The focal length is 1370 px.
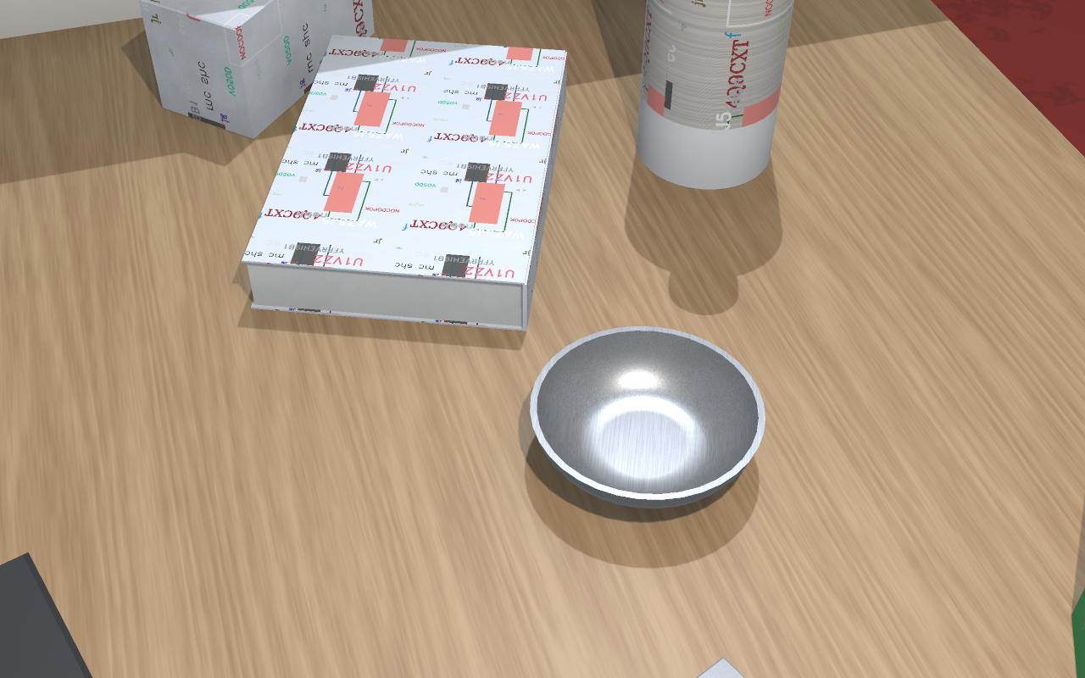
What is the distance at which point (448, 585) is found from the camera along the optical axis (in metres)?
0.564

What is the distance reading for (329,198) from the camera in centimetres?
69.4

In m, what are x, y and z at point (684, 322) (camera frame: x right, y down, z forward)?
(0.070, -0.008, 0.677)

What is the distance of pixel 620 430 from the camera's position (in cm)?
62.1

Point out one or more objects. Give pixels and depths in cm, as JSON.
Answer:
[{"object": "bowl", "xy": [647, 416], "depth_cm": 62.7}]

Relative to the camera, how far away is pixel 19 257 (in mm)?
708

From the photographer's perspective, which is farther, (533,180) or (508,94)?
(508,94)

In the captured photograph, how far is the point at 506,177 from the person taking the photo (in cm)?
70.7

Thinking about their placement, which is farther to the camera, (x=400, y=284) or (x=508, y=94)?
(x=508, y=94)

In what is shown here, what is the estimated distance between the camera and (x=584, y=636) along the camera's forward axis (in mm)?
547

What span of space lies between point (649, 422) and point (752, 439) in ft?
0.174

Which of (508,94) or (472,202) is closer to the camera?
(472,202)

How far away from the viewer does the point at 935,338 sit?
0.671 m

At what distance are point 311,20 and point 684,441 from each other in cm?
35.2

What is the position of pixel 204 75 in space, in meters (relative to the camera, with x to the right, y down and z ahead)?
(-0.189, -0.148, 0.766)

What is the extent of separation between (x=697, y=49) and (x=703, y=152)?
0.064m

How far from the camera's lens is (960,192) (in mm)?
753

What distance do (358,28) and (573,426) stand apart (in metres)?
0.346
